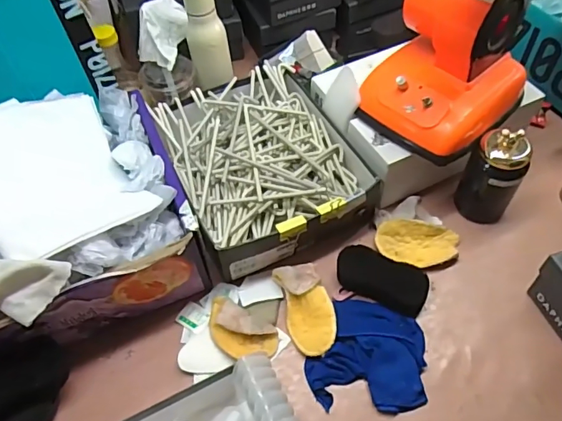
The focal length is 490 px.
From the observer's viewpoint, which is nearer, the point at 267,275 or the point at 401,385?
the point at 401,385

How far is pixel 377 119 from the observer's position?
0.706m

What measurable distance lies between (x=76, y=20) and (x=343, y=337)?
1.798 ft

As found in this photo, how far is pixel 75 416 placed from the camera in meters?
0.615

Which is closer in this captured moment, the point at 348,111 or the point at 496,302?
the point at 496,302

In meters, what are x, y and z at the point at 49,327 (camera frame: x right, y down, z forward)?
(-0.286, 0.144, 0.601)

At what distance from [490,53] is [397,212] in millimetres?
255

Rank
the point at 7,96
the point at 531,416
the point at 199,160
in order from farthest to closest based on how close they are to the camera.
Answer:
the point at 199,160
the point at 7,96
the point at 531,416

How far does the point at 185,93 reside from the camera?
2.801 ft

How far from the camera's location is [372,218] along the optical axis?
0.749 meters

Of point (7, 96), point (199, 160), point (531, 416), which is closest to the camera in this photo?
point (531, 416)

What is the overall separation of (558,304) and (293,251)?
357mm

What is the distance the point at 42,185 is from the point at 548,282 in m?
0.662

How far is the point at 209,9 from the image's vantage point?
0.779 meters

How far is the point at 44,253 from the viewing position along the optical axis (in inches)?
21.83

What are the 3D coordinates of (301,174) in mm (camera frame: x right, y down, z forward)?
(31, -54, 738)

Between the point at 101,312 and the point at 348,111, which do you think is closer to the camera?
the point at 101,312

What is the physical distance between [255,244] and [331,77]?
12.18 inches

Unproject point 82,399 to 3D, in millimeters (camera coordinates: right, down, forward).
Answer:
(-255, 243, 625)

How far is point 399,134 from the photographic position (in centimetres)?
69.5

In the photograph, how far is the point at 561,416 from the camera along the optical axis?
58.1cm

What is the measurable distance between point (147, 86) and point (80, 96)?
6.63 inches

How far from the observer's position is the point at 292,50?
38.13 inches
